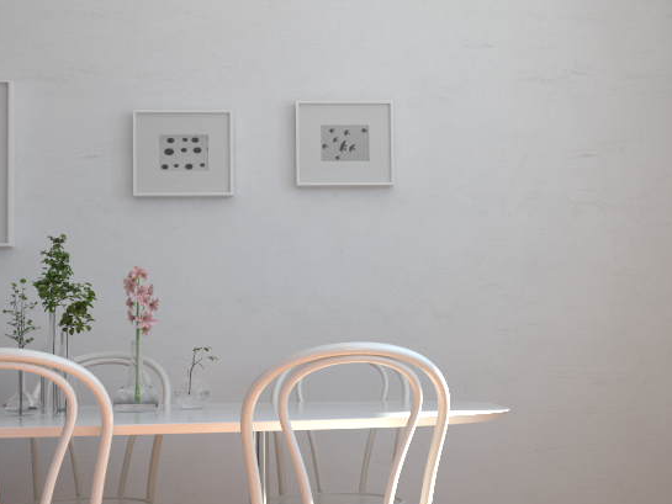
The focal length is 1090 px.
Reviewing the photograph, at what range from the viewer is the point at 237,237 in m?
3.53

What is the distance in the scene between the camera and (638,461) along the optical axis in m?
3.47

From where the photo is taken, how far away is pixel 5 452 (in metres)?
3.46

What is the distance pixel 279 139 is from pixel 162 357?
2.60 feet

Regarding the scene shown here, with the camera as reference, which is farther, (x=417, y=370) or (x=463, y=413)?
(x=417, y=370)

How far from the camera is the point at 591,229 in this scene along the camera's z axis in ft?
11.6

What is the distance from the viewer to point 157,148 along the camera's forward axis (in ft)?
11.5

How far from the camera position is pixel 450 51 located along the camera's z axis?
3.60m

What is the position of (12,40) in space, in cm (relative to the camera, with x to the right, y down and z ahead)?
(-102, -67, 359)

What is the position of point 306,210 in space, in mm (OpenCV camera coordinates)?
(-94, -134, 3543)

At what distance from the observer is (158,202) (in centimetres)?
354

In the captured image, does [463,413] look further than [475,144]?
No

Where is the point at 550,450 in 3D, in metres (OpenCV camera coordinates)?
(0.69, 0.64, 3.48)

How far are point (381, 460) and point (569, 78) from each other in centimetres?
139

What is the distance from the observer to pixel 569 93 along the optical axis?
11.8 ft

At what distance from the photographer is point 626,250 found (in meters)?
3.54

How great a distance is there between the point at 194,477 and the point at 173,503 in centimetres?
10

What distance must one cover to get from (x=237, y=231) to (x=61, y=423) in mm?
1434

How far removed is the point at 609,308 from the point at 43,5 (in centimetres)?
207

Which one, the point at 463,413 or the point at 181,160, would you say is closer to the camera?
the point at 463,413

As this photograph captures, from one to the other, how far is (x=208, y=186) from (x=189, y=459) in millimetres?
863
